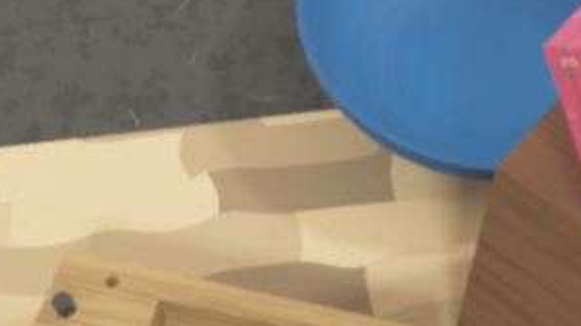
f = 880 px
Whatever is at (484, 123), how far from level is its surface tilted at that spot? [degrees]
2

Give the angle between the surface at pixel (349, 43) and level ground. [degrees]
37

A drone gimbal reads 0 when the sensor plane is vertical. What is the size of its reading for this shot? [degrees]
55

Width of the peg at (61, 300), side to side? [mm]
8

